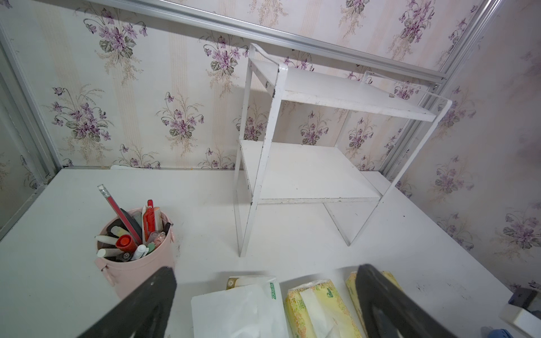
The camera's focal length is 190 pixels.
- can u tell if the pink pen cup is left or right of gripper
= left
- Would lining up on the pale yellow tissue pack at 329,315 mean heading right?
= yep
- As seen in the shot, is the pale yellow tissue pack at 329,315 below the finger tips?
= yep
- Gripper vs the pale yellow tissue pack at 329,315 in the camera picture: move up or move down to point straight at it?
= down
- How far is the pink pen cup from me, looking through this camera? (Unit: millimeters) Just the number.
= 262
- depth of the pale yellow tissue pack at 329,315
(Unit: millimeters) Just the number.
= 315
